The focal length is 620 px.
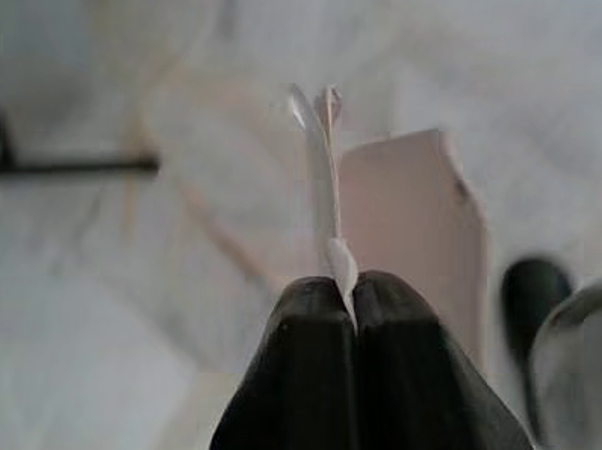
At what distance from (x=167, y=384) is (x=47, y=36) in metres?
0.504

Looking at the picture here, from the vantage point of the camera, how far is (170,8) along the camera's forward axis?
2.600 feet

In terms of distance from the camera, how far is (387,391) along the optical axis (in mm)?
66

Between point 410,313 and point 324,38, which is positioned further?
point 324,38

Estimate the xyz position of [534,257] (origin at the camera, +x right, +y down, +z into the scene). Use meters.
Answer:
(0.231, 0.032, 0.608)

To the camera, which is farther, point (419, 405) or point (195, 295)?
point (195, 295)

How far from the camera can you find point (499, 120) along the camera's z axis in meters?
0.623

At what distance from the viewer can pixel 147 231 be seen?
76.4 cm

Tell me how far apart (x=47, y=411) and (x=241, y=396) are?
0.849 metres

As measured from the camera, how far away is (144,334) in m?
0.763

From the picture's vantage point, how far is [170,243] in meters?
0.749

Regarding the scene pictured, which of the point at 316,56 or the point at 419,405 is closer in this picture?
the point at 419,405

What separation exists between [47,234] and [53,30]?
0.283 m

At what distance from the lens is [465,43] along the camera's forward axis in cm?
63.4

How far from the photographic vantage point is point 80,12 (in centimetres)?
84.7

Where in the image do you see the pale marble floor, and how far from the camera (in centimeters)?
(596,70), 60.3 centimeters

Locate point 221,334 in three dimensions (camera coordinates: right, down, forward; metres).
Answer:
(-0.094, 0.130, 0.719)

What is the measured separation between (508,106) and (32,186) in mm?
614
